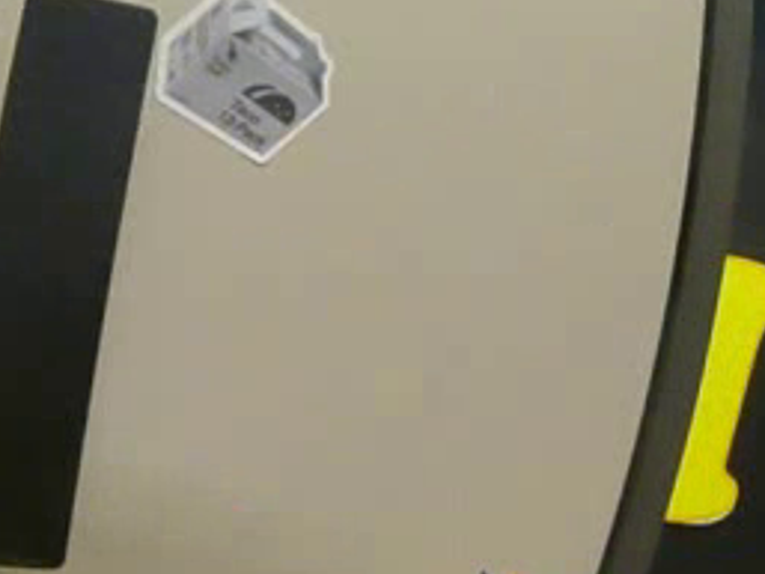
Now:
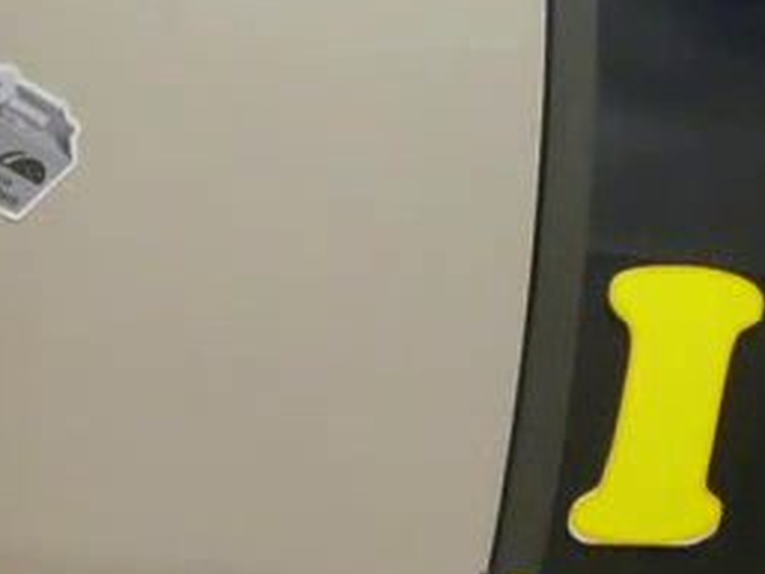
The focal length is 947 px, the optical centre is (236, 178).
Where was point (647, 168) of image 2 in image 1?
hidden
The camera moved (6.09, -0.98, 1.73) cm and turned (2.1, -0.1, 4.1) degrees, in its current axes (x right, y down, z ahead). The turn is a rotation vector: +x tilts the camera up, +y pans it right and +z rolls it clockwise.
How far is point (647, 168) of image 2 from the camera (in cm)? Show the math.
In image 1: hidden, so can't triangulate
Depth ~ 86.6 cm
